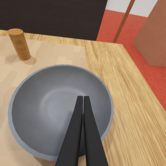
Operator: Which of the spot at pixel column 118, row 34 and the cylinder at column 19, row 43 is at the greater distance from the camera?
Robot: The spot at pixel column 118, row 34.
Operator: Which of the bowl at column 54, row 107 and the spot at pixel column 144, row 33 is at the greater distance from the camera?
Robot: The spot at pixel column 144, row 33.
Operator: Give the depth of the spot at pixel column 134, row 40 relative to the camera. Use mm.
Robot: 2145mm.
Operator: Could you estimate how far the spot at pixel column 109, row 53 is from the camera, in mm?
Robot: 236mm.
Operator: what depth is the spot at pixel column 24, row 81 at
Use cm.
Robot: 11.1cm.
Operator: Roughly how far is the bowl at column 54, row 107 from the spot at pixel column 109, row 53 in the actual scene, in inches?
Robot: 7.4in.
